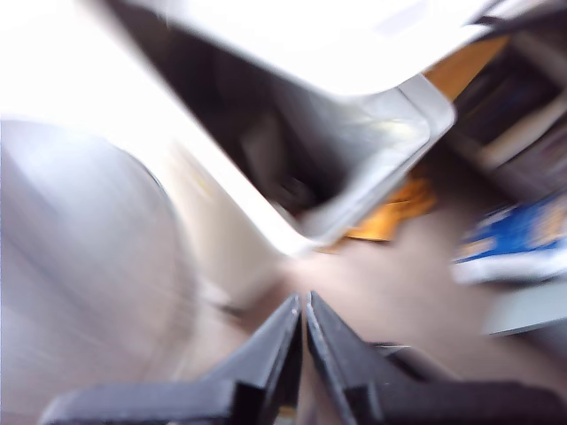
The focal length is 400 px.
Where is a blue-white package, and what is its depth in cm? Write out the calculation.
Pixel: (514, 243)
Edges: (509, 208), (511, 281)
Size in pixels = sqrt((511 - 509)**2 + (281 - 208)**2) = 73 px
Physical size ~ 20.5 cm
Distance from the camera = focal length * physical size / size in pixels = 400 * 20.5 / 73 = 112.3 cm
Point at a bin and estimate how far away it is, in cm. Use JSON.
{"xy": [390, 169], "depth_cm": 36.8}
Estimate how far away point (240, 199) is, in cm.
35.1
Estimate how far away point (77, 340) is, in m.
0.26
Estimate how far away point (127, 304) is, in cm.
28.1
